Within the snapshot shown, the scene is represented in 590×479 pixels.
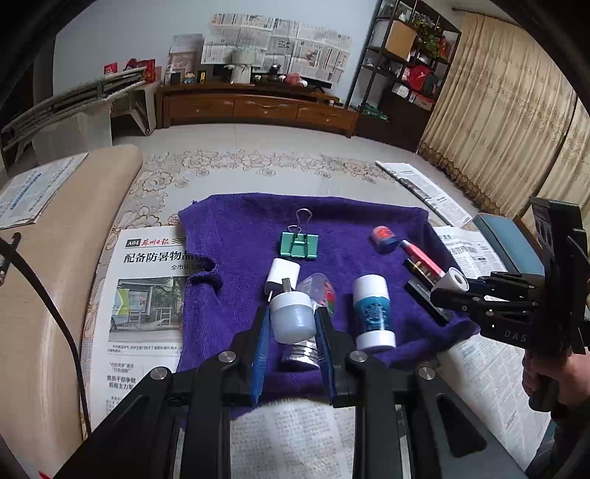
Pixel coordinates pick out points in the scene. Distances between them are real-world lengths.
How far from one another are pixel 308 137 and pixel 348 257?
5.860 ft

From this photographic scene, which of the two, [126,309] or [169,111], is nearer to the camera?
[126,309]

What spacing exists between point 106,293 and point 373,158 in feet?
6.62

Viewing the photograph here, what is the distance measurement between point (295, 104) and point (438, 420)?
83.09 inches

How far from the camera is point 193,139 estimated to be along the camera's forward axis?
1.37m

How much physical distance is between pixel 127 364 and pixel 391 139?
284.0 centimetres

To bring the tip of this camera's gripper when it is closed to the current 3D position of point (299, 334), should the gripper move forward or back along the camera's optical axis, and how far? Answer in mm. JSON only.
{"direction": "back", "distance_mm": 24}

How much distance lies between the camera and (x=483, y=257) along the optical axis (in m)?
0.37

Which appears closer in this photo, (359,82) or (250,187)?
(250,187)

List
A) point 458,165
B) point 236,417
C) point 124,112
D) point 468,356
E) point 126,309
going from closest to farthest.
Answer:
1. point 236,417
2. point 126,309
3. point 468,356
4. point 124,112
5. point 458,165

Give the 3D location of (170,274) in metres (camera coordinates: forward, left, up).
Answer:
(0.210, 0.125, -0.019)

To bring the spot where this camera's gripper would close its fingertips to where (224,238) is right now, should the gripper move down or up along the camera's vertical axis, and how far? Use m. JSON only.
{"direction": "up", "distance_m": 0.054}

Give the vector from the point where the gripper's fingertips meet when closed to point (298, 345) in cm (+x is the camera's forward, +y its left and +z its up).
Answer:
(2.8, -0.5, -3.1)

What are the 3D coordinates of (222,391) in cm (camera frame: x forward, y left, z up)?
(6.1, 2.2, -4.3)

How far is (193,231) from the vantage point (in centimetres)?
21.5

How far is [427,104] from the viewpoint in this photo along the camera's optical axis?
184.0 cm

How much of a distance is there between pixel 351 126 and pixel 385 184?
1885 mm

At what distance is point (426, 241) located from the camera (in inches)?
12.33

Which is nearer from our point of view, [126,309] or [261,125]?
[126,309]

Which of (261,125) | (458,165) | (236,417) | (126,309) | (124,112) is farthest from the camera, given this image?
(458,165)

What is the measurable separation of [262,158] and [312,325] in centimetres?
38.6

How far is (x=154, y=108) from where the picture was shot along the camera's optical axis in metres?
1.31

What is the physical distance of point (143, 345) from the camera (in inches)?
6.18

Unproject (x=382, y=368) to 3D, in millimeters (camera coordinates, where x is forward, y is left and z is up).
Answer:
(69, -32, -40)

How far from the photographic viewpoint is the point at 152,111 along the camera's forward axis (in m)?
1.29

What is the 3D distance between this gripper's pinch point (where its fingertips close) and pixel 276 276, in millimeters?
73

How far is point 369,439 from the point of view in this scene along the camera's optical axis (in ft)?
0.14
